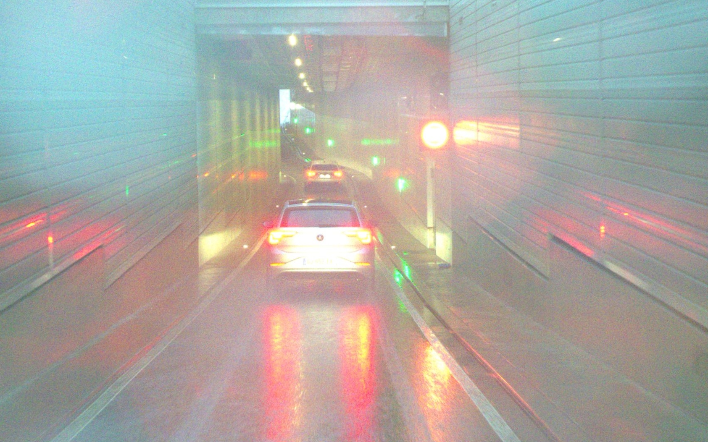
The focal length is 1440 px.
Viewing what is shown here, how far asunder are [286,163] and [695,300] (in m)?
11.9

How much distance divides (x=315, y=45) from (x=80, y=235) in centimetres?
2057

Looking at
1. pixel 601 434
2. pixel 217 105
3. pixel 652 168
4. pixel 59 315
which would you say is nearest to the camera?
pixel 601 434

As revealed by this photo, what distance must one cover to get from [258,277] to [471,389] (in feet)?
31.6

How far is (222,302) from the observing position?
21.0m

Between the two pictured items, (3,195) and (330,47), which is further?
(330,47)

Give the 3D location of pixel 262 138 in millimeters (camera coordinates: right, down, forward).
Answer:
(-2934, -2640, 46151)

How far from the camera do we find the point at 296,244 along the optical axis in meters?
21.3

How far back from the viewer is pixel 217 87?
96.5 feet

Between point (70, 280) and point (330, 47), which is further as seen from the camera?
point (330, 47)

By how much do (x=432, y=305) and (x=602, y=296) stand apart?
801 cm

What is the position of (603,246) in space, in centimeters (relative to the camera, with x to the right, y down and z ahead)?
(230, 23, 1329)

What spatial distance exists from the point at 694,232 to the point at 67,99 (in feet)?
20.1

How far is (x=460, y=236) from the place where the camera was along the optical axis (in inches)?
1126

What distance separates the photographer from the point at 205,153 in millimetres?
26833

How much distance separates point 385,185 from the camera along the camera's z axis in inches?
841

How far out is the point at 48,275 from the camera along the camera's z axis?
1214 centimetres

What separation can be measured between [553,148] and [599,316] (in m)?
2.93

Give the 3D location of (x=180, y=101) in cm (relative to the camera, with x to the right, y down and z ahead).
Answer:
(-273, -187, 2260)

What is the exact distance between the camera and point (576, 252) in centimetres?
1497

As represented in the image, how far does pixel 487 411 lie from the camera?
35.8 ft

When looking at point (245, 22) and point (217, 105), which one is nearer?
point (245, 22)

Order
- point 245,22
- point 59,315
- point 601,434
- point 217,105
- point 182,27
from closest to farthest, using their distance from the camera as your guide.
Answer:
point 601,434 < point 59,315 < point 182,27 < point 245,22 < point 217,105
